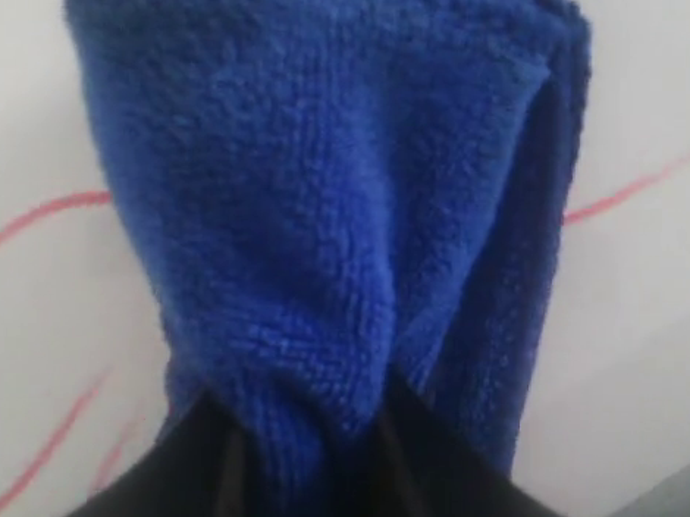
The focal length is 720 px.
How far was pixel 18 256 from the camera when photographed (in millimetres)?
135

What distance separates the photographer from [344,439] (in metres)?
0.103

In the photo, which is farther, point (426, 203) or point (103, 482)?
point (103, 482)

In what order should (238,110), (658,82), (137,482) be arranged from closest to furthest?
(137,482)
(238,110)
(658,82)

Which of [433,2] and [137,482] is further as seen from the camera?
[433,2]

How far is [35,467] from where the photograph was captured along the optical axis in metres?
0.147

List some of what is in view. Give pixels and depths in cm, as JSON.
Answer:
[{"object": "cloth", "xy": [310, 176], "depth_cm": 9.9}]

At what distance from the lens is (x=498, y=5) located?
0.107 meters

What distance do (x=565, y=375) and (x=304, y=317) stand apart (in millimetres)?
64

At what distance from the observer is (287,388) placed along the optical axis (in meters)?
0.102

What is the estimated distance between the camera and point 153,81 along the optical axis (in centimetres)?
9.8

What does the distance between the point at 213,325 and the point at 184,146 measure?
2.5 cm

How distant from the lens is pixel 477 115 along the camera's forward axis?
0.110 meters

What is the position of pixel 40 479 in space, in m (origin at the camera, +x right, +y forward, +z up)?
(-0.062, 0.147, -0.045)

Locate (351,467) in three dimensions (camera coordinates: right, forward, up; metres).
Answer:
(0.001, 0.101, -0.029)

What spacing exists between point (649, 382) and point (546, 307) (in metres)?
0.026

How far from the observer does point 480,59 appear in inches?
4.24
